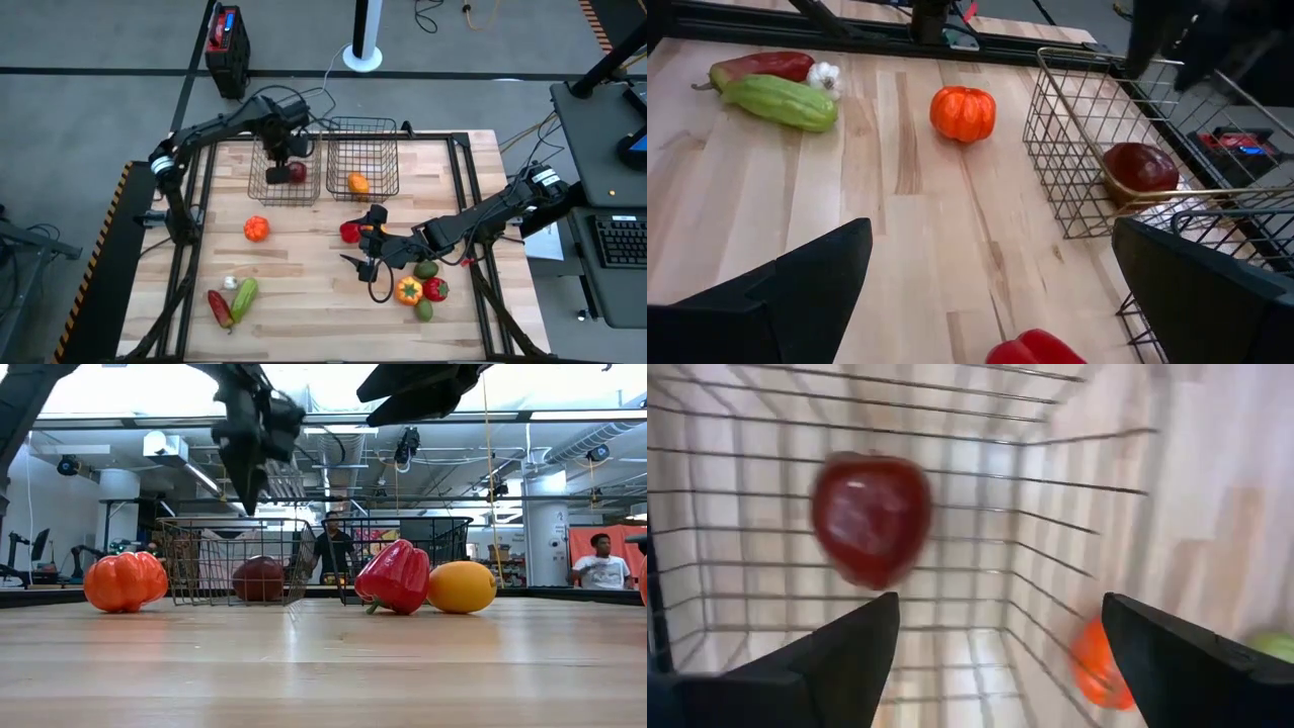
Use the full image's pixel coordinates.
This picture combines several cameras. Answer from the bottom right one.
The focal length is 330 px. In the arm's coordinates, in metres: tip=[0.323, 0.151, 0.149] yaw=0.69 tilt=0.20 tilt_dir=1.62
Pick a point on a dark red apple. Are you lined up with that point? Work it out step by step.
Dark red apple: pixel (869, 515)
Where the gripper would land: (963, 536)
Offset right in the image ≈ -0.057 m
Offset up in the image ≈ 0.024 m
Image right, in the arm's axes = (cos(yaw), sin(yaw)) = (cos(0.69), sin(0.69)) = (0.771, 0.637)
Image up, in the arm's axes = (-sin(yaw), cos(yaw)) = (-0.637, 0.771)
Move = offset right · image right + offset up · image up = -0.057 · (0.771, 0.637) + 0.024 · (-0.637, 0.771) = (-0.059, -0.018) m
Target = tip + move = (0.323, 0.151) + (-0.059, -0.018) = (0.264, 0.133) m
Distance to move = √((-0.059)² + (-0.018)²) = 0.062 m
Lined up (within 0.02 m)? 0.062 ≥ 0.02, so no
